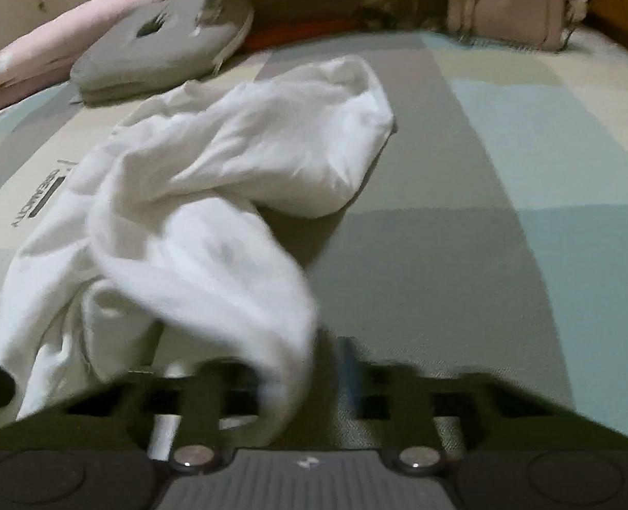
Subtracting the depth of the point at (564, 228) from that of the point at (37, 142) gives 27 centimetres.
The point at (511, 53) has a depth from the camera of 47 centimetres.
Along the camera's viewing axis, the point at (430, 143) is 31 centimetres out.
